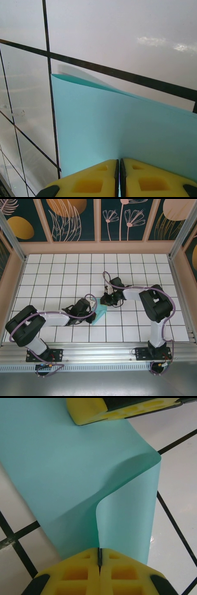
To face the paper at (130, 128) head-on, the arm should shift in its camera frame up.
